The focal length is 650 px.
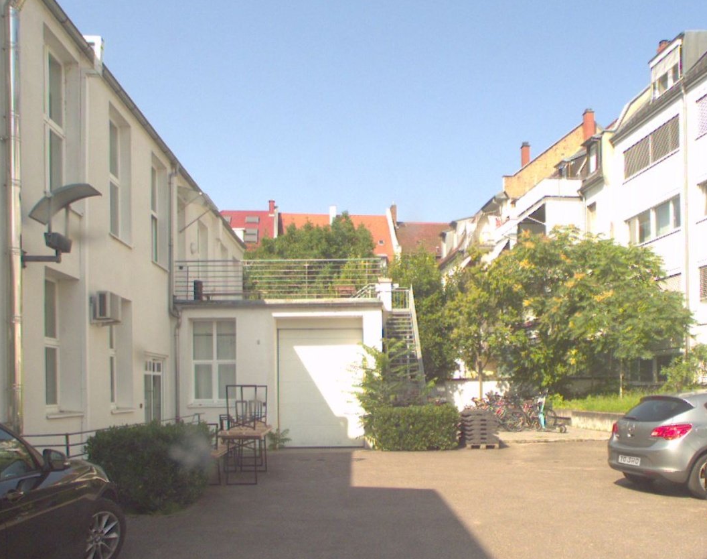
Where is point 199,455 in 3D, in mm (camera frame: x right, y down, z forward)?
(-2011, 2272, 8292)

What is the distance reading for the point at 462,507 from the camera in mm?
7756

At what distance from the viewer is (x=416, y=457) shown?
1394cm

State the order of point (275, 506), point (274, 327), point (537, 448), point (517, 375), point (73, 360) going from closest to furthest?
point (275, 506)
point (73, 360)
point (537, 448)
point (274, 327)
point (517, 375)

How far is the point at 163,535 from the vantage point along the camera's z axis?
20.7 ft

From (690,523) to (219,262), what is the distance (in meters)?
20.4

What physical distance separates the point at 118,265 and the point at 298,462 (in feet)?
18.5

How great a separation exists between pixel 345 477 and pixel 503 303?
17.5m

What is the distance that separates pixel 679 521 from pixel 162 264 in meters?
14.3

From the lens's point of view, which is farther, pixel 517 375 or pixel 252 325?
pixel 517 375

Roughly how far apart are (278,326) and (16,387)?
987 centimetres

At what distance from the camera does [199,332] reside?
18.6 metres

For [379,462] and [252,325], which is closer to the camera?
[379,462]

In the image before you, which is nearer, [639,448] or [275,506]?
[275,506]

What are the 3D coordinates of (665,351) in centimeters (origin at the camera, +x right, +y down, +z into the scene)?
(1263, 291, 2593)

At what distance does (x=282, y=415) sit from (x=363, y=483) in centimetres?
870

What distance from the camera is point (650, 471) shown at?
8.55 m

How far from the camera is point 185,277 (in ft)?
66.4

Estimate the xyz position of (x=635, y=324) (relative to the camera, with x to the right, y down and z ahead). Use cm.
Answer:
(944, 153, 2161)

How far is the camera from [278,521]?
273 inches

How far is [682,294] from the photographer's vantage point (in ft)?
72.2

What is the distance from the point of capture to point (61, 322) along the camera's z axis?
11.9 metres

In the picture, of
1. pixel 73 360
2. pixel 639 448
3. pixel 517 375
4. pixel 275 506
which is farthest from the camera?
pixel 517 375
